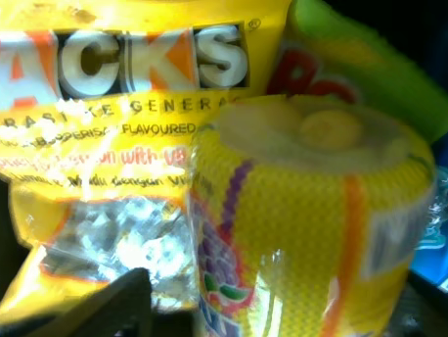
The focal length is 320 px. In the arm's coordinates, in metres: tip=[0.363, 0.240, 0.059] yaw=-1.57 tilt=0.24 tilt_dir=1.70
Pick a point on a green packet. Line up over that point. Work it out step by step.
Green packet: at (339, 62)
Where the gripper would land: (263, 291)
Gap right in the picture: about 0.015 m
Gap up in the picture: about 0.062 m
Picture right, in the arm's axes = (cos(yaw), sin(yaw)) = (cos(-1.57), sin(-1.57)) = (0.001, -1.000)
Picture up, in the arm's axes = (-sin(yaw), cos(yaw)) = (1.000, 0.001)
Move = gap right * picture right + gap up * picture up = 0.015 * (0.001, -1.000) + 0.062 * (1.000, 0.001) = (0.062, -0.015) m
New position = tip + move = (0.363, 0.240) + (0.062, -0.015) = (0.425, 0.225) m
Length of the move = sqrt(0.062^2 + (-0.015)^2) = 0.064 m
Lined up before moving (within 0.02 m)? 0.064 >= 0.02, so no
